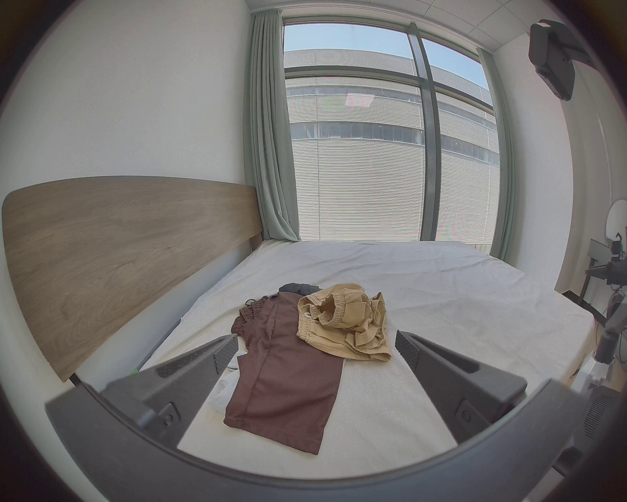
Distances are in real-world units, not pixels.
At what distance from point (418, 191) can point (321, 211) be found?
1.00 meters

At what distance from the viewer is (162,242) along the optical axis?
45.3 cm

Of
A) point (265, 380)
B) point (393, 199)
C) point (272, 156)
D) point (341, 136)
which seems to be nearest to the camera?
point (265, 380)

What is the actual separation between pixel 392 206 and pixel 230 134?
148.9 centimetres

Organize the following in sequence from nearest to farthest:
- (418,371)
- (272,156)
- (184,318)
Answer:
(418,371), (184,318), (272,156)

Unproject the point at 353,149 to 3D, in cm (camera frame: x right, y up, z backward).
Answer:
(35.7, 91.1, -135.4)

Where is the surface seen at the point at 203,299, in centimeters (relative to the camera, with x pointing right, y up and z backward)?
(-43.6, -19.0, -58.8)

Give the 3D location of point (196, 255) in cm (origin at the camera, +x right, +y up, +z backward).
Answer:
(-49.3, -1.7, -63.1)

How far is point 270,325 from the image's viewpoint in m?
0.40

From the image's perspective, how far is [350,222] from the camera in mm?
1530

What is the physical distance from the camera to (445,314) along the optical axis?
0.48 metres

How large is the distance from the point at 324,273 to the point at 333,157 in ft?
3.58

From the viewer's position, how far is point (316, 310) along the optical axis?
0.47 metres

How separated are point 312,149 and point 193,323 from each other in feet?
4.91

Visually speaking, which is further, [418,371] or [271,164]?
[271,164]

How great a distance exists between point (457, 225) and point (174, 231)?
7.243 feet

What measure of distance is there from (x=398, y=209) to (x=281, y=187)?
3.626 ft

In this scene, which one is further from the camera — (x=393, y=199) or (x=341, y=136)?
(x=393, y=199)

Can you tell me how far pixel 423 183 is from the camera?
143.0cm

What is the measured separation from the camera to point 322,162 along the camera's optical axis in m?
1.39

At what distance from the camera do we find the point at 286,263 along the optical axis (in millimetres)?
944

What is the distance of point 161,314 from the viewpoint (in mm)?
436

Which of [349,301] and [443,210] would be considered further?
[443,210]
